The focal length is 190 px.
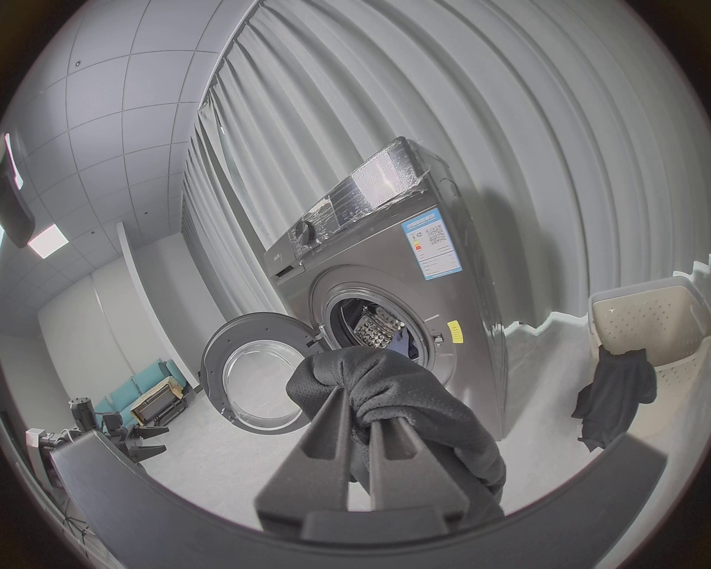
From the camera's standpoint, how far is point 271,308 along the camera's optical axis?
1753 mm

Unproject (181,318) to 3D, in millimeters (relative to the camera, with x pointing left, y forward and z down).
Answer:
(3513, 2978, 694)

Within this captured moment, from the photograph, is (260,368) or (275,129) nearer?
(260,368)

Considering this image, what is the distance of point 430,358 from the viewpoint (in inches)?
16.74

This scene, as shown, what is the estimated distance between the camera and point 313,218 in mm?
429

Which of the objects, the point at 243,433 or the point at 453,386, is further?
the point at 243,433

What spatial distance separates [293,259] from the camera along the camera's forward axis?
0.53 m

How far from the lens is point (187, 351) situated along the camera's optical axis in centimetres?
291.5

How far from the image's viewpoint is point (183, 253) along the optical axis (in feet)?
10.58

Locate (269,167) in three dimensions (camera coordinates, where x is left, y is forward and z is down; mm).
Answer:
(622, 1167, -825)

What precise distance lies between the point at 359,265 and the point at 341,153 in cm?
78.6

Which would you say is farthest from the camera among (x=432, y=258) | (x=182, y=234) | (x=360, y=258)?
(x=182, y=234)

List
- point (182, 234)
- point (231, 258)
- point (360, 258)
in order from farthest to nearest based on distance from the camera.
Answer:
point (182, 234), point (231, 258), point (360, 258)

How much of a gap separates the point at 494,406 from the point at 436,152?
897mm

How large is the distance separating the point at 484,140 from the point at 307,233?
72.9 centimetres

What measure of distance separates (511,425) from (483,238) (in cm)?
72.9

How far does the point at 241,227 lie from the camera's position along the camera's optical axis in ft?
4.74

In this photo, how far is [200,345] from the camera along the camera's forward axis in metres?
3.14

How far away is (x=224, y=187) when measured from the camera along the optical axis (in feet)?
4.54

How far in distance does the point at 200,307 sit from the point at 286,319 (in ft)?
13.37

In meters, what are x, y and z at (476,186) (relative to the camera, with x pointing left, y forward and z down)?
(-0.510, 0.686, -0.414)

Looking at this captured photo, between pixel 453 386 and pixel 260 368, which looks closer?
pixel 453 386

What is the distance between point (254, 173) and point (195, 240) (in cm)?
254.7
